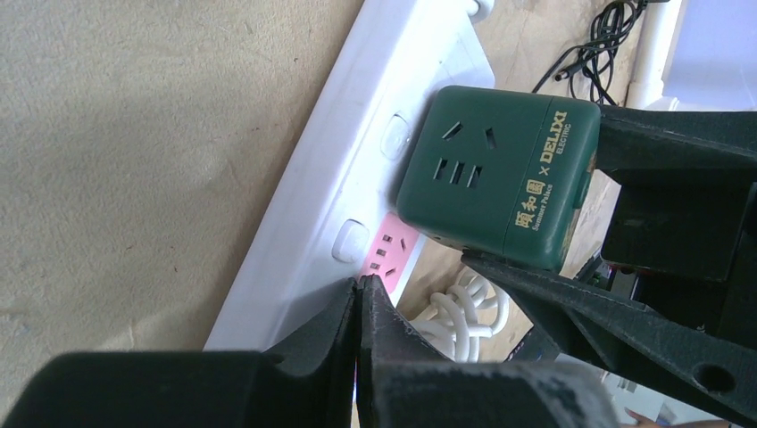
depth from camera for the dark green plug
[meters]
0.125 m.
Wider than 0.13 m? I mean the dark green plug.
No.
